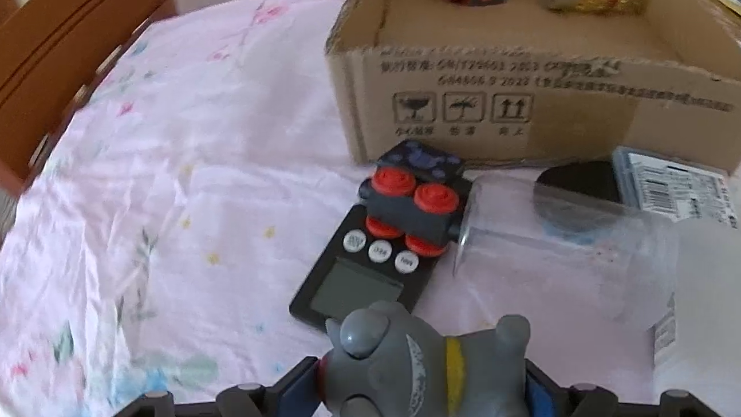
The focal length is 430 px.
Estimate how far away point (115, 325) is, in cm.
18.6
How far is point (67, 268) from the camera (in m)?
0.205
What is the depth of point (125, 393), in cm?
16.9
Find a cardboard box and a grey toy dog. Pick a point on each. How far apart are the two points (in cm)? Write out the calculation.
Cardboard box: pixel (513, 79), depth ≈ 18.1 cm
Grey toy dog: pixel (393, 380), depth ≈ 11.8 cm
Gap across the image ≈ 12.9 cm
Depth gap = 18.1 - 11.8 = 6.3 cm
Total distance = √(gap across the image² + depth gap²) = √(12.9² + 6.3²) = 14.4 cm
